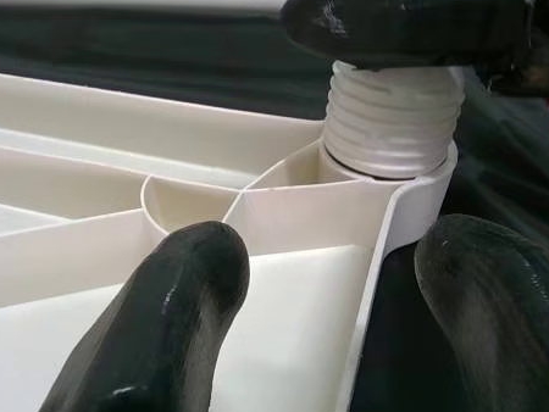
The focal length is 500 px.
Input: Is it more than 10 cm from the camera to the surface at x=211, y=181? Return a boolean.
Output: true
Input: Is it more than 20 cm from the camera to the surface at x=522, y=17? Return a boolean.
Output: false
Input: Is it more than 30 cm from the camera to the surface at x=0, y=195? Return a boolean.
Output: false
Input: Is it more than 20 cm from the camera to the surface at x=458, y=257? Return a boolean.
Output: false
